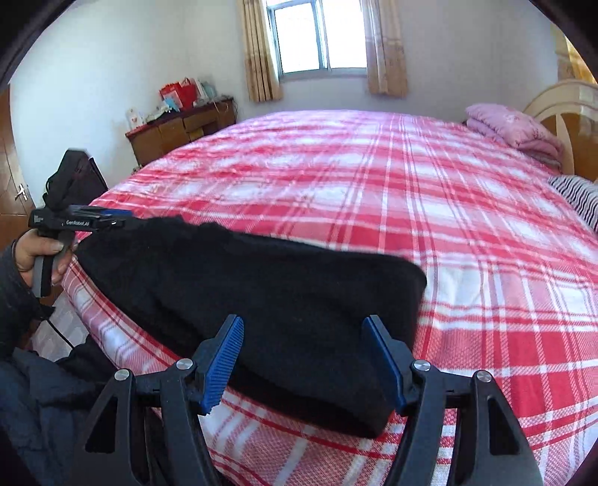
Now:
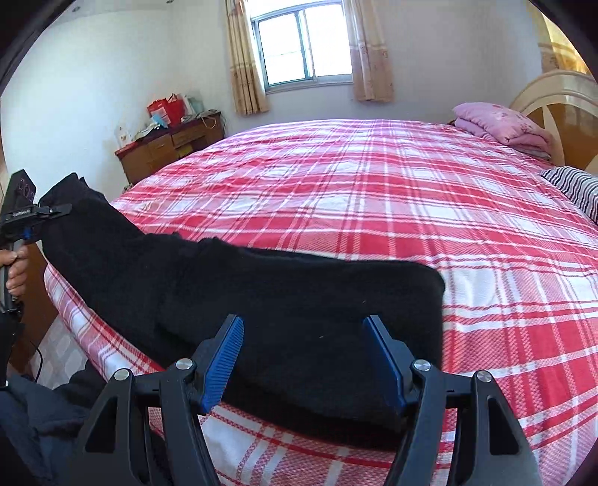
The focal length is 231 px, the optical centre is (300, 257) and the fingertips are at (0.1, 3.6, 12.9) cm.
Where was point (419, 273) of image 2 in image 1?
[404, 267]
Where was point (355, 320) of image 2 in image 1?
[343, 311]
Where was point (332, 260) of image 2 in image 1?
[322, 250]
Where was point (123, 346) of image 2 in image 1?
[123, 321]
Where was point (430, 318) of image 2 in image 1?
[407, 312]
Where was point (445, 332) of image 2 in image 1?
[421, 327]
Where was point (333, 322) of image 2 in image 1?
[322, 310]
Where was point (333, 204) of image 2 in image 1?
[331, 195]
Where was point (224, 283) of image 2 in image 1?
[218, 265]
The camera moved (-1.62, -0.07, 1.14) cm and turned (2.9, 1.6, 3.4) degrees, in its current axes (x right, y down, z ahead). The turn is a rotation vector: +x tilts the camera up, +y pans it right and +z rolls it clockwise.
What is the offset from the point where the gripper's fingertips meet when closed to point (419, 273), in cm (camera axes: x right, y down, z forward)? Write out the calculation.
Match in image 1: (404, 267)
Lens distortion: too large to triangulate
Depth ≈ 16.5 cm
Right of the camera ≈ 9.4 cm
Down from the camera ≈ 1.2 cm
From the fingertips = (right, down, depth) - fingertips = (9.4, 1.2, 16.5) - (0.1, 3.6, 12.9) = (9.3, -2.4, 3.6) cm
Between the fingers? no
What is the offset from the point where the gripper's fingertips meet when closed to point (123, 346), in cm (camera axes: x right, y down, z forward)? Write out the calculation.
Match in image 1: (123, 321)
Lens distortion: too large to triangulate
Depth ≈ 19.8 cm
Right of the camera ≈ -21.1 cm
Down from the camera ≈ 10.6 cm
From the fingertips = (right, down, depth) - fingertips = (-21.1, 10.6, 19.8) - (0.1, 3.6, 12.9) = (-21.2, 7.0, 6.9) cm
Between the fingers? no
